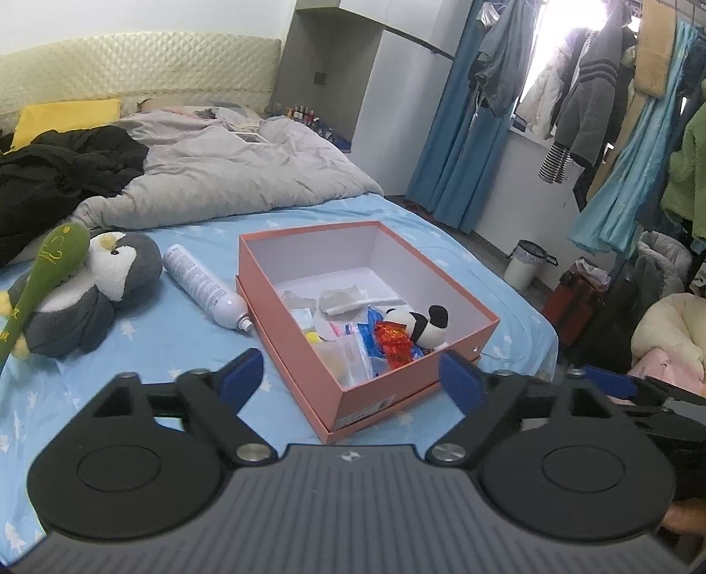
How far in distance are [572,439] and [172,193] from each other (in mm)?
784

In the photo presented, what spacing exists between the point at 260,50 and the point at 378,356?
1.977 metres

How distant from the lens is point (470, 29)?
5.836 feet

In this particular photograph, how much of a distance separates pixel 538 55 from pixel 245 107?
1724 mm

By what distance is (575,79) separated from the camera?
1.109 m

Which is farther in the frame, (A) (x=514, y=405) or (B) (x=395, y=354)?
(B) (x=395, y=354)

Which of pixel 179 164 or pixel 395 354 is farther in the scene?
pixel 179 164

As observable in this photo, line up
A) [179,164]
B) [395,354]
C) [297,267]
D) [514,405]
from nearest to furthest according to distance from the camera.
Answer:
[514,405]
[395,354]
[297,267]
[179,164]

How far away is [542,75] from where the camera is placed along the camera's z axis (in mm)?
1187

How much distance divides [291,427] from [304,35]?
2.198m

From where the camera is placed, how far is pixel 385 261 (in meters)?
0.693

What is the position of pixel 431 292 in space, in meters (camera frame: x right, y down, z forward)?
(0.146, 0.029, 0.598)

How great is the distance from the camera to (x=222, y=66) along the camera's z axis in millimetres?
1537

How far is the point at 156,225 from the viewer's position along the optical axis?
64.8 cm

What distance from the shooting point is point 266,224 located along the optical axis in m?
0.788

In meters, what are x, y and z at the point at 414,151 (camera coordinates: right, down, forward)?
(0.474, -0.965, 2.391)

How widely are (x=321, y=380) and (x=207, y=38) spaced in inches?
77.12

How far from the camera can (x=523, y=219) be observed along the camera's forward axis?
211.7 centimetres

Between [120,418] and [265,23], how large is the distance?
2243 mm

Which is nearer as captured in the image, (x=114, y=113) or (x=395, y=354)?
(x=395, y=354)

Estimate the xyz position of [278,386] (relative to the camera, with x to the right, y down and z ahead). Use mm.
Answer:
(-104, 154, 442)

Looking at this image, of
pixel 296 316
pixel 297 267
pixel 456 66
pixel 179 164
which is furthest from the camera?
pixel 456 66

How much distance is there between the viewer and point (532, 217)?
2065mm
